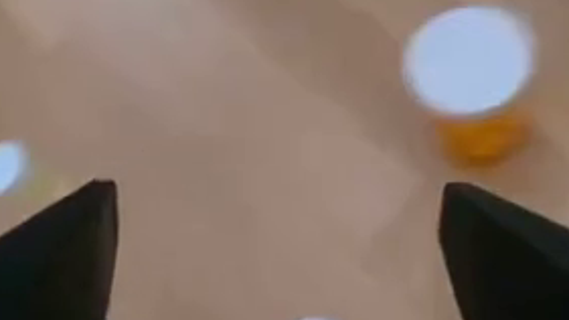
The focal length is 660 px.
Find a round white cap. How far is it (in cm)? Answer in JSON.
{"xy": [470, 53], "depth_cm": 24.3}
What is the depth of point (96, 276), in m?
0.097
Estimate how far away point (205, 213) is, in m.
0.333
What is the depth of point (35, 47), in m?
0.435
